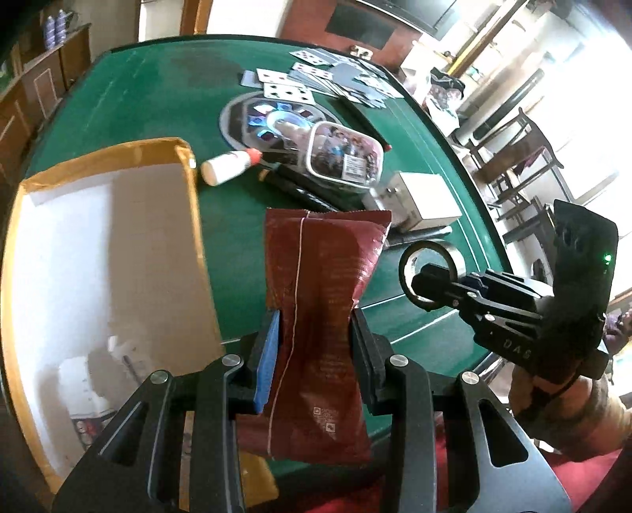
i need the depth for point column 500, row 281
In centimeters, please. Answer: 16.0 cm
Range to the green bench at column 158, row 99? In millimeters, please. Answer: 249 mm
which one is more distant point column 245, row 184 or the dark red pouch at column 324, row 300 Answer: Point column 245, row 184
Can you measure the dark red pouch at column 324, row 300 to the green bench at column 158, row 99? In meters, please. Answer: 0.372 m
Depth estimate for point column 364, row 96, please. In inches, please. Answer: 16.5 in
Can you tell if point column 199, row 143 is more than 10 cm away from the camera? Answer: Yes
